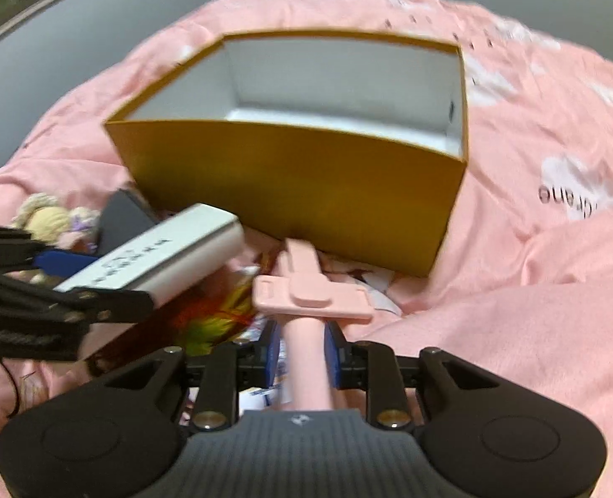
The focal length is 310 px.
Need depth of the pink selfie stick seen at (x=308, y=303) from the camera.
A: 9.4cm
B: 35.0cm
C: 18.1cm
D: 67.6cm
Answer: C
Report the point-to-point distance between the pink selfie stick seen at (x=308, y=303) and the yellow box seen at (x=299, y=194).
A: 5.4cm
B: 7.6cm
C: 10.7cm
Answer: B
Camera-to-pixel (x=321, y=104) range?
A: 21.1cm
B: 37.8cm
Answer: B
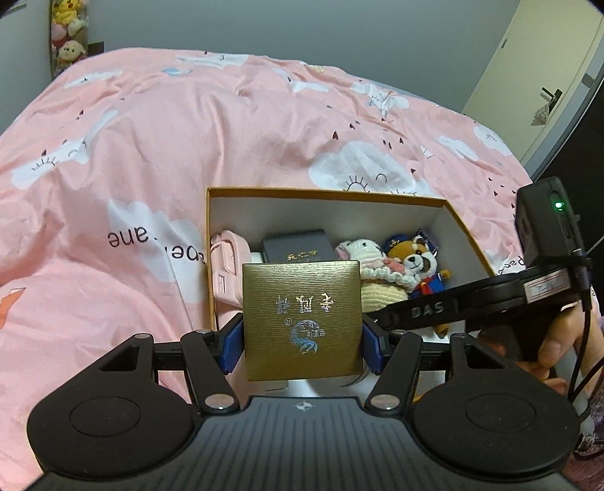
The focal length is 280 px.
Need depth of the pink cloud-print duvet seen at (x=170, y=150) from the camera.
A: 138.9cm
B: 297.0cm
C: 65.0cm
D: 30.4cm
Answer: D
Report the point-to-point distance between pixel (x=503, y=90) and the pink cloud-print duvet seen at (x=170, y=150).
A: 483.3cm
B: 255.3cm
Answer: B
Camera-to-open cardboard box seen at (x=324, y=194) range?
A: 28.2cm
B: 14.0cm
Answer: A
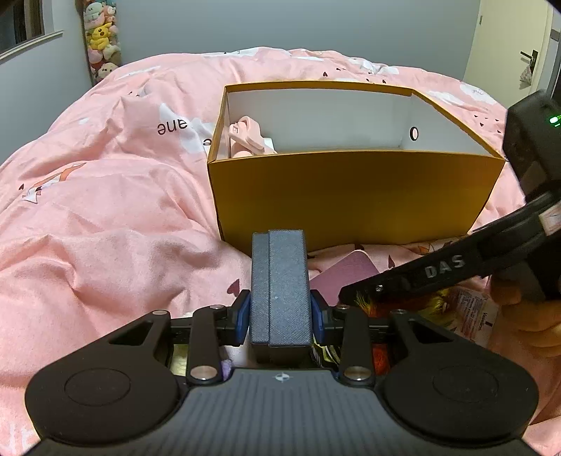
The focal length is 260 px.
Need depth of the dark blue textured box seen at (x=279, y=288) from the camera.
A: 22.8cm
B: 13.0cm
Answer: B
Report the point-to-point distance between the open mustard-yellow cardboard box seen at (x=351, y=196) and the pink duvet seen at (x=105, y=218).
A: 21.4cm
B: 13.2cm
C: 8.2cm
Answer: A
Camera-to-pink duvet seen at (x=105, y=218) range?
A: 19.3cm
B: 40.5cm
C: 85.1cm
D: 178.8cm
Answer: A
